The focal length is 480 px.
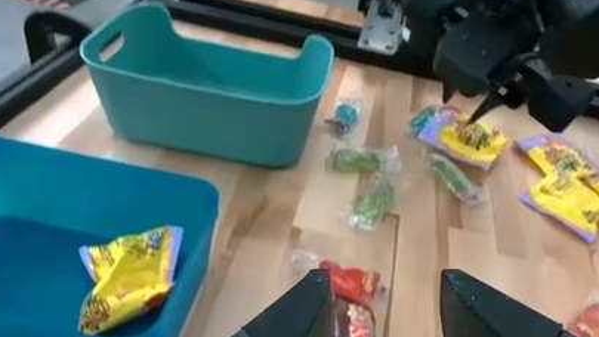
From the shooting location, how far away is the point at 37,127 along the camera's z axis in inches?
17.81

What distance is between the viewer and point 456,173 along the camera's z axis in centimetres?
47.1

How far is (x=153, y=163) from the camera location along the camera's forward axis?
0.43 m

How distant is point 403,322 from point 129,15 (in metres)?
0.38

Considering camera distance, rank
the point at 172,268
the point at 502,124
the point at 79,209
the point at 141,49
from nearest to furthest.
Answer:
the point at 172,268 < the point at 79,209 < the point at 141,49 < the point at 502,124

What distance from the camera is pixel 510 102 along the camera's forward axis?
423mm

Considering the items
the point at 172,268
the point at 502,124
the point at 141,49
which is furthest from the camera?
the point at 502,124

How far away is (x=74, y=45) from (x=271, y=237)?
1.086ft

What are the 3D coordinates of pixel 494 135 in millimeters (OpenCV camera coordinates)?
(218, -37, 519)

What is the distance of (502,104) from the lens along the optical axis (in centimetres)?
43.3

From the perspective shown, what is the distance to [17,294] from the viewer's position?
31.6 centimetres

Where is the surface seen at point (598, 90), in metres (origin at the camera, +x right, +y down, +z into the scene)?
(0.406, -0.107, 0.623)

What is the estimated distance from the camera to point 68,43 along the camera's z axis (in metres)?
0.55

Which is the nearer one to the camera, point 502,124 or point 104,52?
point 104,52

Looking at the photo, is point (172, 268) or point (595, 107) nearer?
point (172, 268)

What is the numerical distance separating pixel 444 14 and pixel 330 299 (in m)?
0.40

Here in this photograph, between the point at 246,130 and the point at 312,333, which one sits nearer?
the point at 312,333

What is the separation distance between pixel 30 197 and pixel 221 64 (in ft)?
0.79

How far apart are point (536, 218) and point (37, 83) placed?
0.49m

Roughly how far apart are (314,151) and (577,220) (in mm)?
258

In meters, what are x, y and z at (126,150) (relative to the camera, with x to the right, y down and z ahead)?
(-0.152, -0.015, 0.442)

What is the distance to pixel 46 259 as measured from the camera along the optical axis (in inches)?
13.31

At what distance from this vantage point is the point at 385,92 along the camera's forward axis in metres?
0.58
